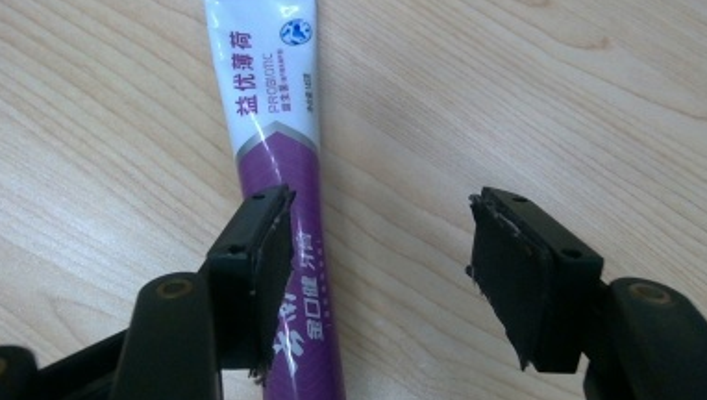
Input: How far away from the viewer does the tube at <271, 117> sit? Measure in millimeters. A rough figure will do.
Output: 147 millimeters.
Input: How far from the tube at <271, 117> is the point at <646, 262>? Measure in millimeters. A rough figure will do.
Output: 176 millimeters.
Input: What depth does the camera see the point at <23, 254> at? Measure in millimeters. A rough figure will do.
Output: 154 millimeters.
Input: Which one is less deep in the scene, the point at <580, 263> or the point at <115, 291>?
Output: The point at <580, 263>.
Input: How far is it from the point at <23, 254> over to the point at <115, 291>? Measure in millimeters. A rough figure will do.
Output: 39 millimeters.
